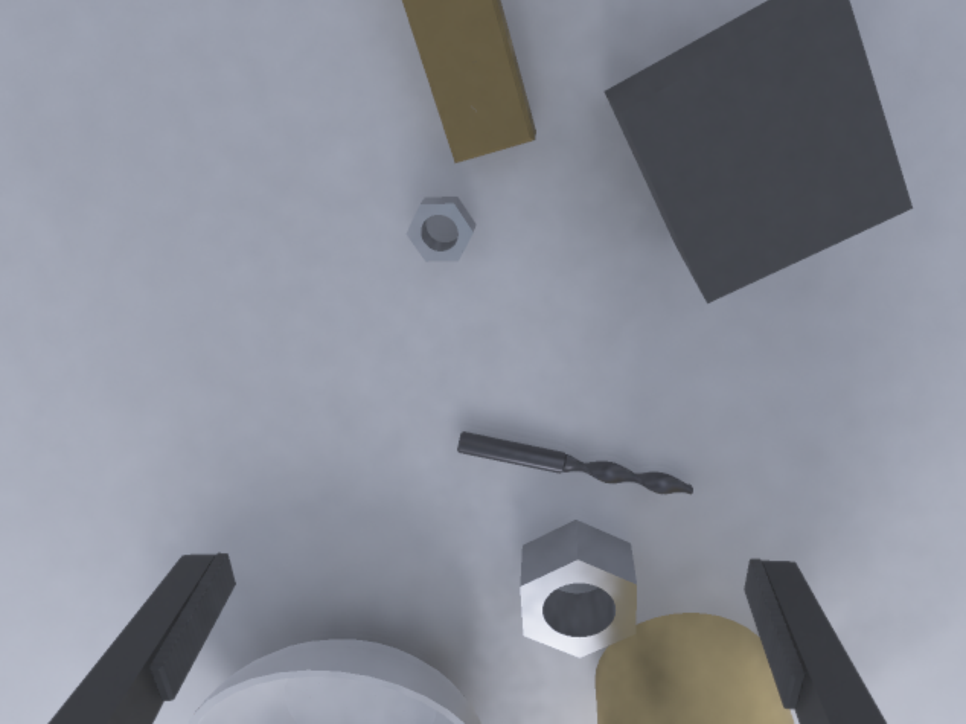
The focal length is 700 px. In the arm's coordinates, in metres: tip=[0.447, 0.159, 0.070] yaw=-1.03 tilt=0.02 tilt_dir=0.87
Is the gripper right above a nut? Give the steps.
Nut: at (428, 243)
Where the gripper would land: (513, 352)
Gap right in the picture ~ -0.022 m
Gap up in the picture ~ 0.037 m
Picture right, in the arm's axes = (cos(yaw), sin(yaw)) = (cos(-1.03), sin(-1.03)) = (0.515, -0.857)
Picture up, in the arm's axes = (-sin(yaw), cos(yaw)) = (0.857, 0.515)
Move = gap right * picture right + gap up * picture up = -0.022 * (0.515, -0.857) + 0.037 * (0.857, 0.515) = (0.020, 0.038) m
Target = tip + move = (0.447, 0.159) + (0.020, 0.038) = (0.467, 0.197) m
Distance to move = sqrt(0.020**2 + 0.038**2) = 0.043 m
Lined up (within 0.02 m)? 0.043 >= 0.02, so no
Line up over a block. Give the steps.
Block: at (471, 70)
Where the gripper would land: (513, 352)
Gap right in the picture ~ -0.008 m
Gap up in the picture ~ 0.082 m
Picture right, in the arm's axes = (cos(yaw), sin(yaw)) = (cos(-1.03), sin(-1.03)) = (0.515, -0.857)
Picture up, in the arm's axes = (-sin(yaw), cos(yaw)) = (0.857, 0.515)
Move = gap right * picture right + gap up * picture up = -0.008 * (0.515, -0.857) + 0.082 * (0.857, 0.515) = (0.066, 0.049) m
Target = tip + move = (0.447, 0.159) + (0.066, 0.049) = (0.513, 0.208) m
Distance to move = sqrt(0.066**2 + 0.049**2) = 0.082 m
Lined up before the move (within 0.02 m)? 0.082 >= 0.02, so no
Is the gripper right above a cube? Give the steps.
Cube: at (764, 140)
Where the gripper would land: (513, 352)
Gap right in the picture ~ 0.054 m
Gap up in the picture ~ 0.070 m
Picture right, in the arm's axes = (cos(yaw), sin(yaw)) = (cos(-1.03), sin(-1.03)) = (0.515, -0.857)
Picture up, in the arm's axes = (-sin(yaw), cos(yaw)) = (0.857, 0.515)
Move = gap right * picture right + gap up * picture up = 0.054 * (0.515, -0.857) + 0.070 * (0.857, 0.515) = (0.088, -0.010) m
Target = tip + move = (0.447, 0.159) + (0.088, -0.010) = (0.535, 0.149) m
Distance to move = sqrt(0.088**2 + (-0.010)**2) = 0.089 m
Lined up (within 0.02 m)? 0.089 >= 0.02, so no
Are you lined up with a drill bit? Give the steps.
Drill bit: at (566, 464)
Where the gripper would land: (513, 352)
Gap right in the picture ~ 0.017 m
Gap up in the picture ~ -0.037 m
Picture right, in the arm's axes = (cos(yaw), sin(yaw)) = (cos(-1.03), sin(-1.03)) = (0.515, -0.857)
Picture up, in the arm's axes = (-sin(yaw), cos(yaw)) = (0.857, 0.515)
Move = gap right * picture right + gap up * picture up = 0.017 * (0.515, -0.857) + (-0.037) * (0.857, 0.515) = (-0.023, -0.034) m
Target = tip + move = (0.447, 0.159) + (-0.023, -0.034) = (0.424, 0.125) m
Distance to move = sqrt((-0.023)**2 + (-0.034)**2) = 0.041 m
Lined up (within 0.02 m)? 0.041 >= 0.02, so no
